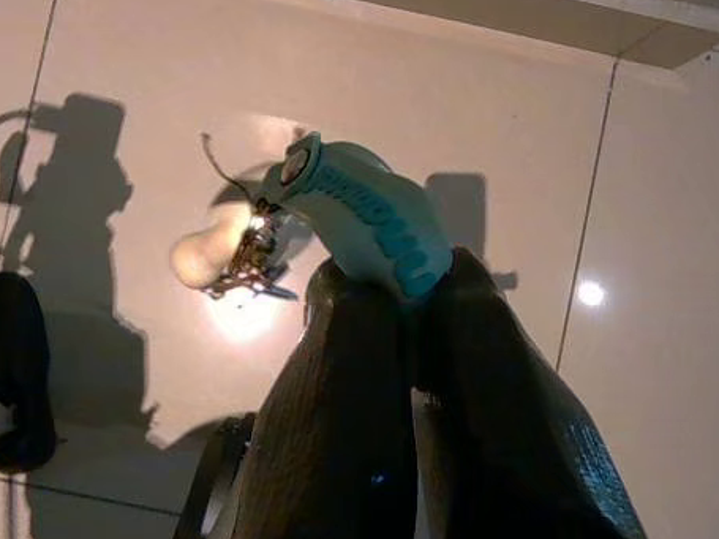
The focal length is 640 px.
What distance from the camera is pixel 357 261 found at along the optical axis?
8.1 cm

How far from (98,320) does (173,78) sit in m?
0.26

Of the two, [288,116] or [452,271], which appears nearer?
[452,271]

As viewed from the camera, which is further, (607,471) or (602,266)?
(602,266)

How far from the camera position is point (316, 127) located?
0.64m

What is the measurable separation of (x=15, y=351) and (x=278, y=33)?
0.40 m

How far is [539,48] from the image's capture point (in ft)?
2.11

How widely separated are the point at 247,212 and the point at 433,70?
0.24 metres

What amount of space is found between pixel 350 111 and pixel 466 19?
149 mm

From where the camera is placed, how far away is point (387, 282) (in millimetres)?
77

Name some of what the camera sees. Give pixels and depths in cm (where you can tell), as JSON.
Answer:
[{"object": "pale tag", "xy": [201, 256], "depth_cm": 61.4}, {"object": "tiled floor", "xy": [158, 52], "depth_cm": 63.0}, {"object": "teal fob", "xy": [361, 218]}, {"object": "keys", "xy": [255, 256], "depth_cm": 62.8}]

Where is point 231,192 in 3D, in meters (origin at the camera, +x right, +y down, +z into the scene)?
(-0.130, -0.079, 0.640)

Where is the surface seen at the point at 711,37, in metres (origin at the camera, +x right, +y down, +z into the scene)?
(0.320, -0.211, 0.571)

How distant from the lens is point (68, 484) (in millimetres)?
652

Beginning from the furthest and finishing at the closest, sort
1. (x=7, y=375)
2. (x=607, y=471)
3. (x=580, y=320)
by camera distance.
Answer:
(x=580, y=320), (x=7, y=375), (x=607, y=471)

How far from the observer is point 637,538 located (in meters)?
0.06

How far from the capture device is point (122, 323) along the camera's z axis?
64.6cm

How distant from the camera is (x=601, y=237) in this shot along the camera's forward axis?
2.177ft
